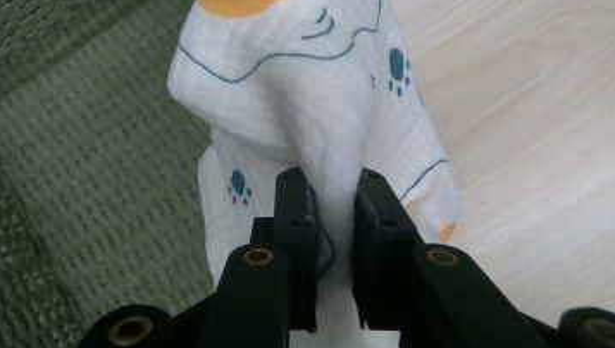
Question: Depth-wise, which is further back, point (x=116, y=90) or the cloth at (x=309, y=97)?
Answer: point (x=116, y=90)

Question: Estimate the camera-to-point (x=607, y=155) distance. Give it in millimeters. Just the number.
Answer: 278

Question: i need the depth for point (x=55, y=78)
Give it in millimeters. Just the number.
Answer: 317

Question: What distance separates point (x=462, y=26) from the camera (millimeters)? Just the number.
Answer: 286

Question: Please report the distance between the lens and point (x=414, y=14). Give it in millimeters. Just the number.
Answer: 290

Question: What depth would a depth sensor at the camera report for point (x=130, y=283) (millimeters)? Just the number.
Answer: 312

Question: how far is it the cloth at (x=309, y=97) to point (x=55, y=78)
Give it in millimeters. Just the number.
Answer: 323

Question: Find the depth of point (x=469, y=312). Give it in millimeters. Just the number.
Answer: 57

